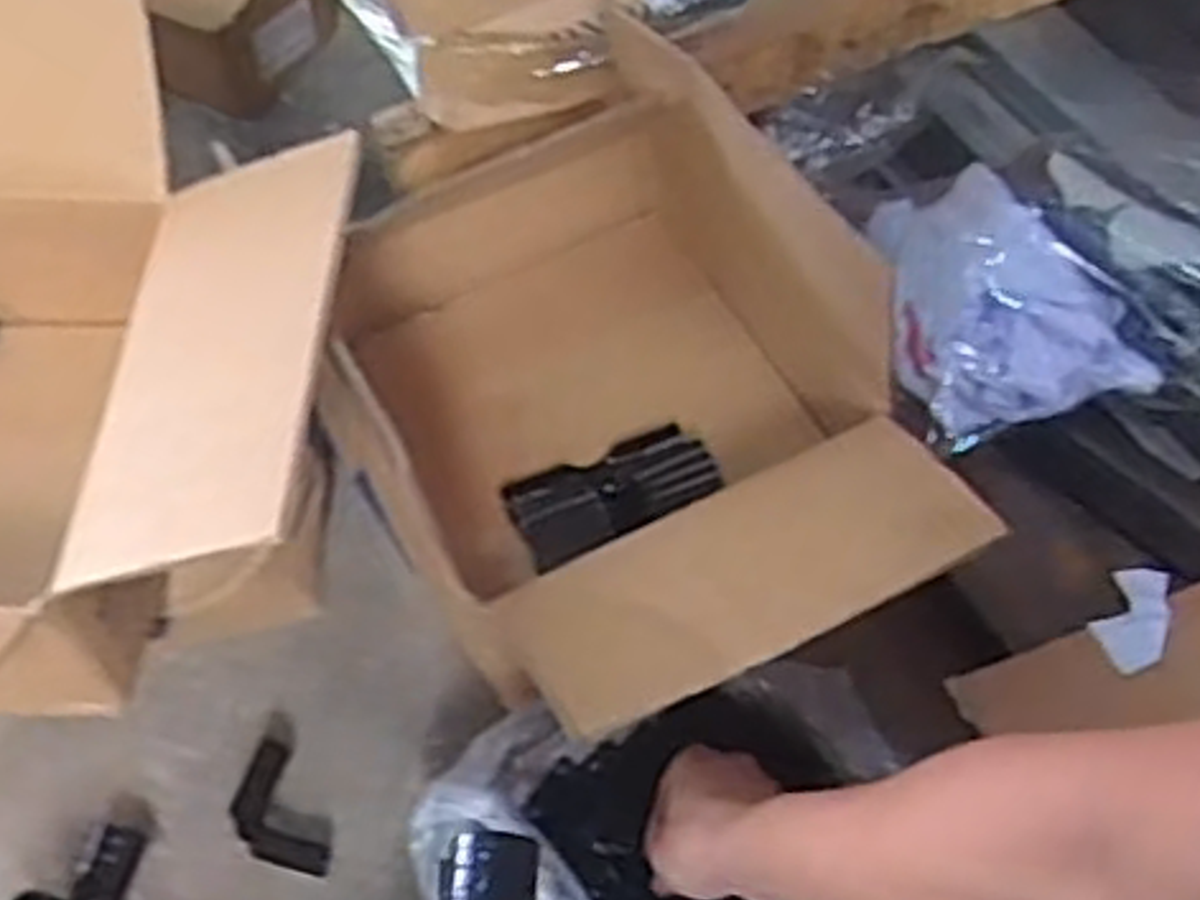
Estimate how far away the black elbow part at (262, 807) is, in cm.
90.2
